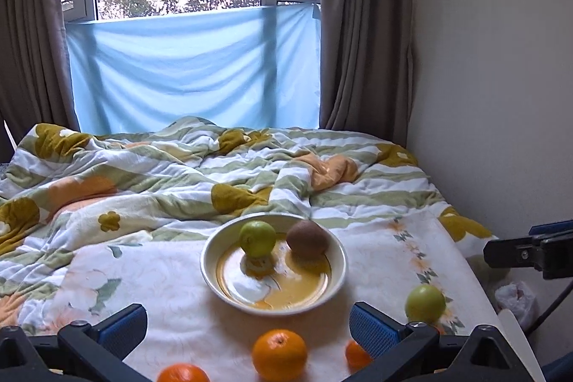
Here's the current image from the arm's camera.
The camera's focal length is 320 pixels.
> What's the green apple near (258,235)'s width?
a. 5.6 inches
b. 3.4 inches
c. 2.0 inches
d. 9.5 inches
c
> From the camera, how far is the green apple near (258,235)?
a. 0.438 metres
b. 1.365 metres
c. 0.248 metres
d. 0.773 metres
a
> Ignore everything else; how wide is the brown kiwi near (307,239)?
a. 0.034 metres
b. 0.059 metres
b
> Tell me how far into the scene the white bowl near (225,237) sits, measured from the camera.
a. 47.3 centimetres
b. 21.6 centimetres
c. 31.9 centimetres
a
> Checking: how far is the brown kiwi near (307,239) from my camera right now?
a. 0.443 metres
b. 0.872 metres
a
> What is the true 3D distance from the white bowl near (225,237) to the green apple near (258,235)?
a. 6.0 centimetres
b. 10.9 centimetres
a
